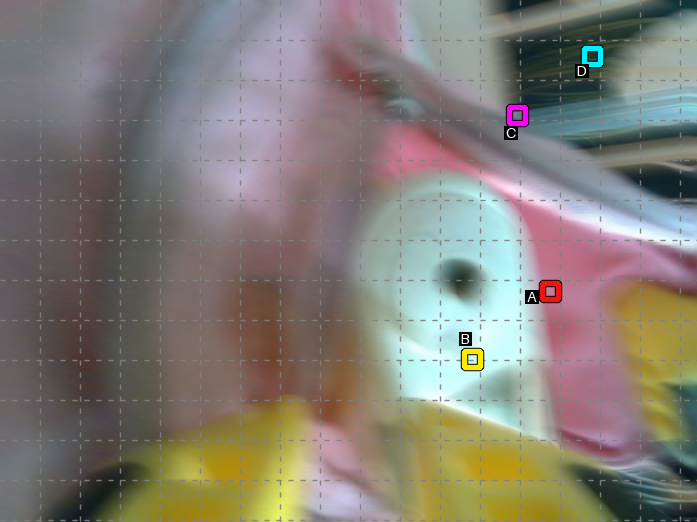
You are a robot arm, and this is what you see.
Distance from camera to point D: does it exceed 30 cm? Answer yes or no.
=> yes
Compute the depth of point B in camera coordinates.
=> 10.0 cm
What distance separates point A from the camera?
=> 17.6 cm
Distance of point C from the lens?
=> 84.3 cm
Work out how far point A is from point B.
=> 9.4 cm
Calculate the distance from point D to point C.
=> 17.7 cm
